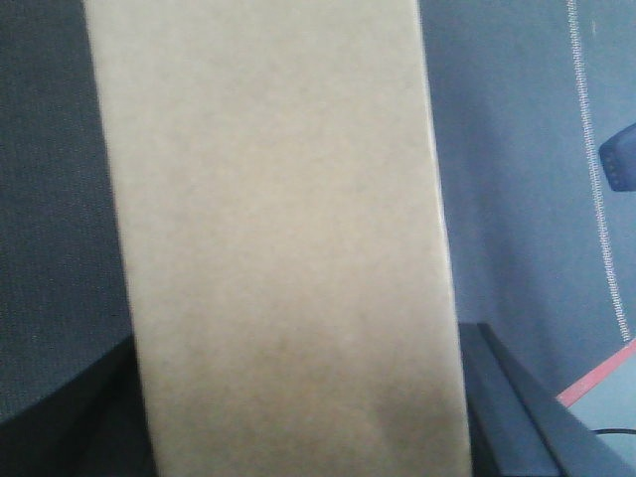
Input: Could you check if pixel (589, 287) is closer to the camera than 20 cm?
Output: No.
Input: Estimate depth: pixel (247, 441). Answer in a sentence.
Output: The camera is 7.3 cm from pixel (247, 441).
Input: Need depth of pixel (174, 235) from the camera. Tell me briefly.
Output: Roughly 7.3 cm.
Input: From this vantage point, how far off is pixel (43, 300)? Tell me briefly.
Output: 24.8 cm.
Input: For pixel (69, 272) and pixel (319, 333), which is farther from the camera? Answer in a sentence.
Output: I'd go with pixel (69, 272).
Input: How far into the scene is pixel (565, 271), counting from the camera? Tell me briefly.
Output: Around 56.1 cm.
